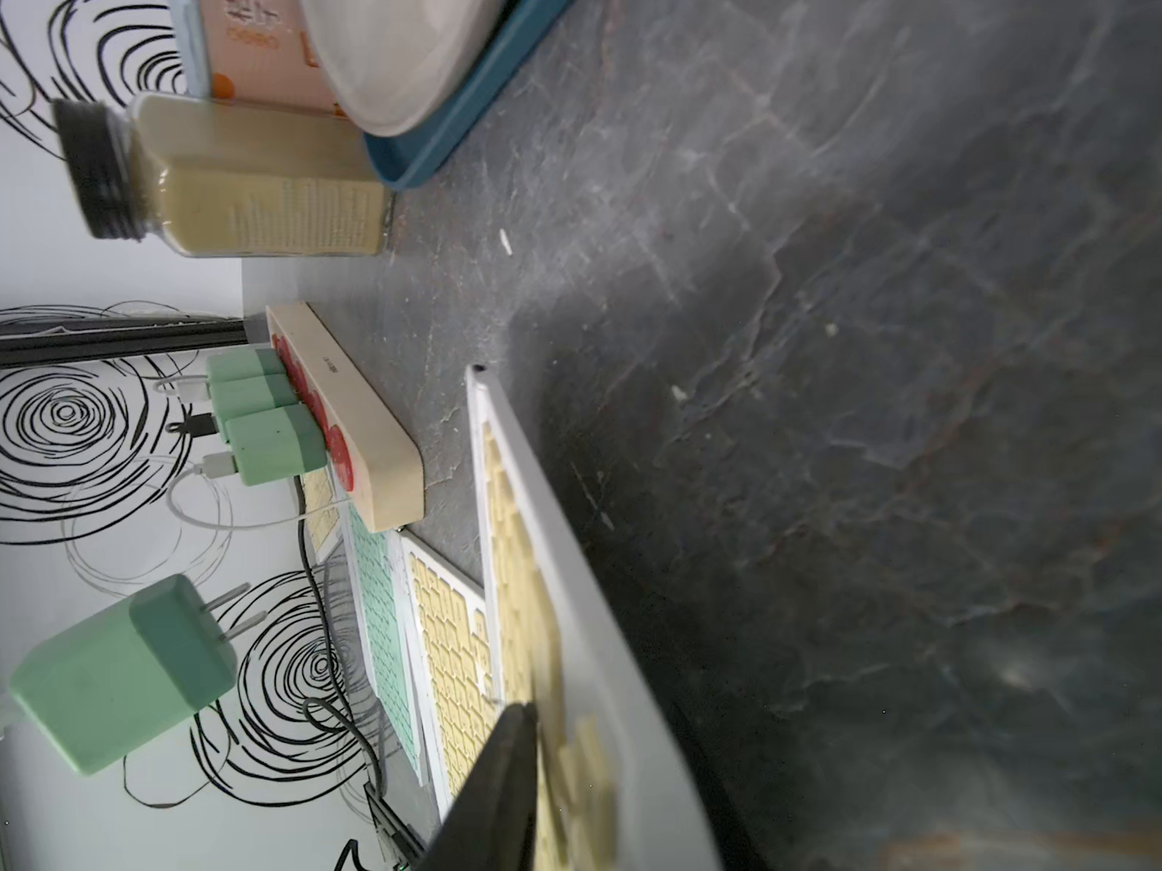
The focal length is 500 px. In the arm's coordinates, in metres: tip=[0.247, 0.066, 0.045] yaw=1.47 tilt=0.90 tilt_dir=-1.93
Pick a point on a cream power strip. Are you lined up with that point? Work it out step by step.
Cream power strip: pixel (385, 429)
Going straight down, the gripper lands at: (720, 639)
Error right in the picture ≈ -0.220 m
Error up in the picture ≈ 0.007 m
Picture right, in the arm's axes = (cos(yaw), sin(yaw)) = (cos(1.47), sin(1.47)) = (0.101, 0.995)
Picture up, in the arm's axes = (-sin(yaw), cos(yaw)) = (-0.995, 0.101)
Move = error right × picture right + error up × picture up = -0.220 × (0.101, 0.995) + 0.007 × (-0.995, 0.101) = (-0.029, -0.218) m
New position = tip + move = (0.247, 0.066) + (-0.029, -0.218) = (0.218, -0.152) m
Length of the move = √((-0.029)² + (-0.218)²) = 0.220 m
Lined up (within 0.02 m)? 0.220 ≥ 0.02, so no
